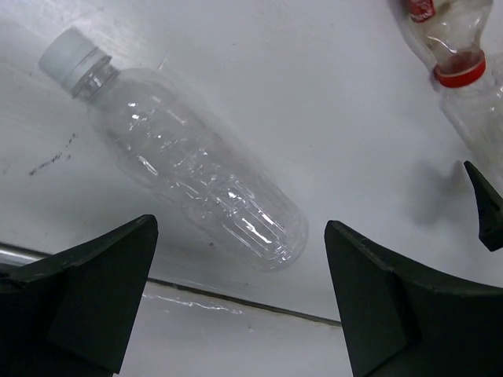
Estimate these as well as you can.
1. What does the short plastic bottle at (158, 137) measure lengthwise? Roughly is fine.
It comes to about 0.27 m.
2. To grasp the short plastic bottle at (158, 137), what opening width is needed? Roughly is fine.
Around 0.07 m across.
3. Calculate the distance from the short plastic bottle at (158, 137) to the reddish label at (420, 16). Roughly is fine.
0.24 m or so.
